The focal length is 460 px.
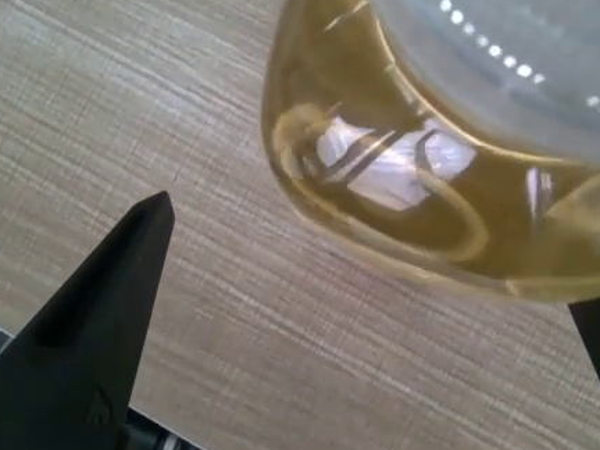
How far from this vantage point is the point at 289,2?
0.205 metres

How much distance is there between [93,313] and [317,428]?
13.2cm

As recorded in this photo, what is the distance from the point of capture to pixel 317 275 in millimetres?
192

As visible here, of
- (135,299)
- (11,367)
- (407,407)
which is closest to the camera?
(11,367)

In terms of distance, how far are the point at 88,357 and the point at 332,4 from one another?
0.181m

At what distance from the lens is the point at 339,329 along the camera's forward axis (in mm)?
190

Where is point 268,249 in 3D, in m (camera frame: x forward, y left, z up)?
(0.195, 0.013, -0.010)

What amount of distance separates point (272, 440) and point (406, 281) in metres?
0.087

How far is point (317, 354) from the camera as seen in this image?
189mm

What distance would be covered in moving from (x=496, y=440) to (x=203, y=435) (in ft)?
0.396

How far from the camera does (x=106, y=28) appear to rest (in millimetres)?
209

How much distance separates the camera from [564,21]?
19.3 cm

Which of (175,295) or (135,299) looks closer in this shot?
(135,299)

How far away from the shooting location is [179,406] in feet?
0.626

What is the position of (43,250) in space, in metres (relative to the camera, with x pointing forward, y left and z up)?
(0.201, 0.112, -0.011)

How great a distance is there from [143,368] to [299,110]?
0.421 feet

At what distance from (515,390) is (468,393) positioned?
0.77 inches

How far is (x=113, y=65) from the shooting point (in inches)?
8.14

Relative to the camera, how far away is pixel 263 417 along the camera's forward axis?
0.618ft

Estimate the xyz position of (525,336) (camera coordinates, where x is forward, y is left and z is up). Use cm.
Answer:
(18.5, -9.4, -4.7)

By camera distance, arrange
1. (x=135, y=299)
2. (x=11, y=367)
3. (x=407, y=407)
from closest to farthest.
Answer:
1. (x=11, y=367)
2. (x=135, y=299)
3. (x=407, y=407)

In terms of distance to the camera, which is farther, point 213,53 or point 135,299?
point 213,53

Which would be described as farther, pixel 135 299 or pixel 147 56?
pixel 147 56
